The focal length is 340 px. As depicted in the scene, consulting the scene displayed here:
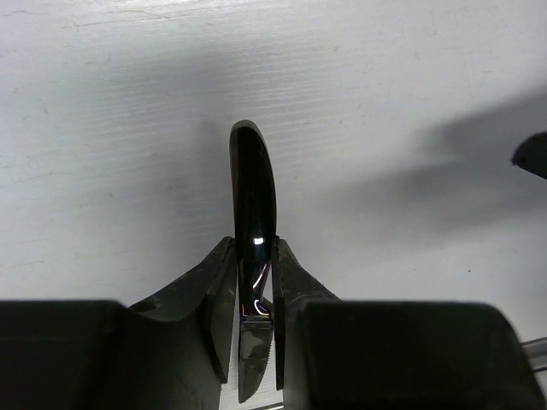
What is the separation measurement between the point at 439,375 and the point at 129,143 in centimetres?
15.4

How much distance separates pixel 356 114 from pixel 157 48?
0.320ft

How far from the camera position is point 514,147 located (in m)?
0.199

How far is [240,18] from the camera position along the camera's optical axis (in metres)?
0.138

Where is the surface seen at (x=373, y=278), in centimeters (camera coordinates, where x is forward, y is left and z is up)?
(22.9, -7.2, -4.8)

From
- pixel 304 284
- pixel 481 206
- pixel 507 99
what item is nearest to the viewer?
pixel 304 284

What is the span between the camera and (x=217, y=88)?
0.150 meters

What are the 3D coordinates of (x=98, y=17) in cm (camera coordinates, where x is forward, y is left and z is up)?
(12.9, 6.5, 7.4)

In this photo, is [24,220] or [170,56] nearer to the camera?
[170,56]

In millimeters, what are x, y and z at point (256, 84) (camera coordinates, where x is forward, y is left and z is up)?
(152, 5, 56)

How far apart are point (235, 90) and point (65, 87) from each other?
0.233ft

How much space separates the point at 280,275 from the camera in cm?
9.7

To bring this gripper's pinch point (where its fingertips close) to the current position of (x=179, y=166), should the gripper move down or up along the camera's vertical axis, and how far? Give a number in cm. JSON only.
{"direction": "up", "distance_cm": 3.7}

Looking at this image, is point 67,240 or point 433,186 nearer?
point 67,240

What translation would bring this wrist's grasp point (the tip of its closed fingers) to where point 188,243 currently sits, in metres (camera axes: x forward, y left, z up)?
(0.037, 0.038, -0.003)

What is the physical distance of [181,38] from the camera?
13.8cm

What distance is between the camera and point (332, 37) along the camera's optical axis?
5.87 inches

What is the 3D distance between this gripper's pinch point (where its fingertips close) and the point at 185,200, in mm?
49

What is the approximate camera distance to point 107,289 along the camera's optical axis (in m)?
0.190

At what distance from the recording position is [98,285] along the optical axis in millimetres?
188

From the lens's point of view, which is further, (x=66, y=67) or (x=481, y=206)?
(x=481, y=206)

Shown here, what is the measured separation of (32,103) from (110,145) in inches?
1.32

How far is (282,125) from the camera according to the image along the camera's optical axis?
164 millimetres

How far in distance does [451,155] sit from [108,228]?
7.64 inches

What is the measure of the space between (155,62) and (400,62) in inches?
4.46

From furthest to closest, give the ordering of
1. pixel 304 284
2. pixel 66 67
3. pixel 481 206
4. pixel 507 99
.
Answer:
pixel 481 206, pixel 507 99, pixel 66 67, pixel 304 284

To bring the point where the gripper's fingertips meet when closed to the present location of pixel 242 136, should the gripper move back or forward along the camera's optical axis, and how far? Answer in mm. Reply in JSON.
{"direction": "back", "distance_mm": 39}
